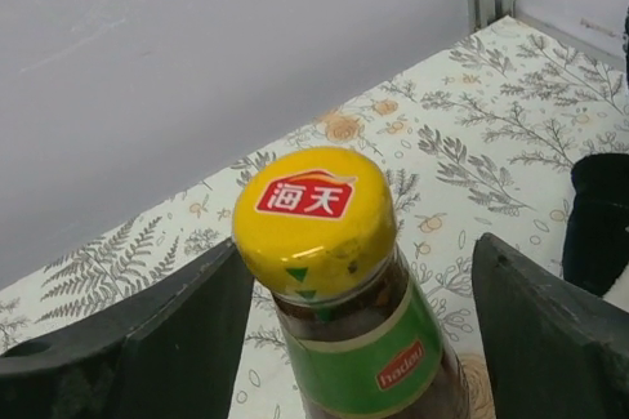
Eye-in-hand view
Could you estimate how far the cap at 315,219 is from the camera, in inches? It's roughly 4.1 inches from the lens.
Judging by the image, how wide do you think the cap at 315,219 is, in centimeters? roughly 3.1 centimeters
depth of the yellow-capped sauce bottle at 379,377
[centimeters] I'd estimate 12.6 centimeters.
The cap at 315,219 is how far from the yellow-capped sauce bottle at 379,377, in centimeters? approx 4.5 centimeters
